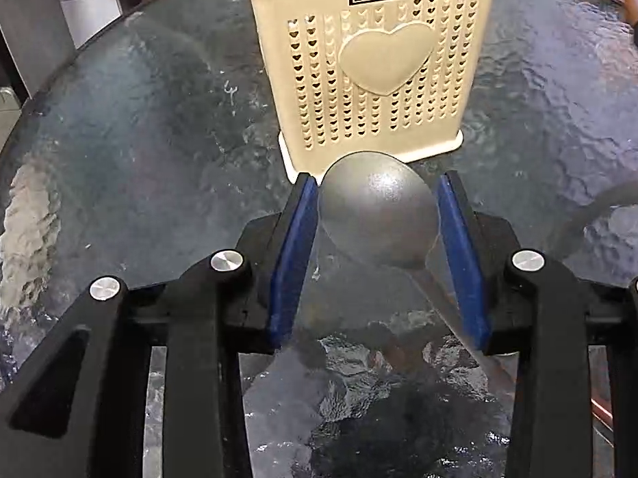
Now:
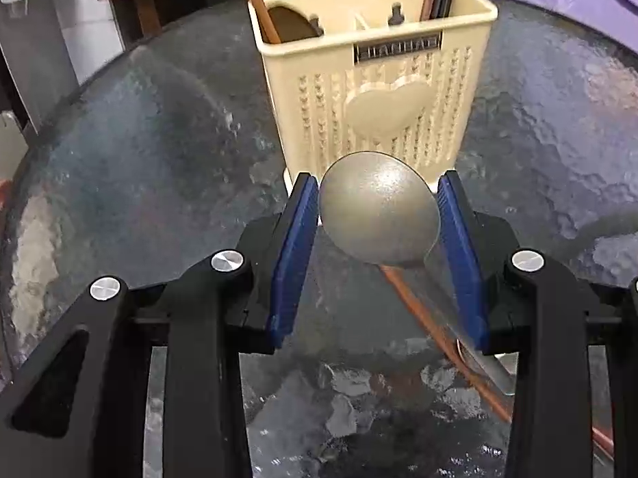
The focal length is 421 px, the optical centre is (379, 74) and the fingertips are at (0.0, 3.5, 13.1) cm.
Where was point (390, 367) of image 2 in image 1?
[390, 343]
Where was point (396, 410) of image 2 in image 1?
[395, 392]
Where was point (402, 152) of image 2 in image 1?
[404, 109]
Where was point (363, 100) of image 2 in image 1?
[359, 46]
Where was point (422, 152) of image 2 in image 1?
[425, 110]
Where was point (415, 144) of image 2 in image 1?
[419, 100]
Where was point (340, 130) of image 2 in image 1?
[336, 81]
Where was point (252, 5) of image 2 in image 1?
out of view
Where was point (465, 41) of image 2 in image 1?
out of view
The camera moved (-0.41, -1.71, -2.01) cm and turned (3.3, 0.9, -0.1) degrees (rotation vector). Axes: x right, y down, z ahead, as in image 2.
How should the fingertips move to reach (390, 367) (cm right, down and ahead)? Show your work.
Match in image 1: (390, 343)
Lens distortion: too large to triangulate
Estimated depth ≈ 20.9 cm
Right of the camera ≈ 0.6 cm
Down from the camera ≈ 17.7 cm
Offset = (right, down, depth) - fingertips = (0.6, 17.7, 20.9) - (0.0, 3.5, 13.1) = (0.6, 14.2, 7.8) cm
Would the fingertips close on that exact spot? no
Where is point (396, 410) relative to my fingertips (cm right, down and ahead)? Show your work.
Match in image 1: (395, 392)
Lens distortion: too large to triangulate
Estimated depth ≈ 18.5 cm
Right of the camera ≈ 1.0 cm
Down from the camera ≈ 19.4 cm
Offset = (right, down, depth) - fingertips = (1.0, 19.4, 18.5) - (0.0, 3.5, 13.1) = (1.0, 15.9, 5.4) cm
Would the fingertips close on that exact spot? no
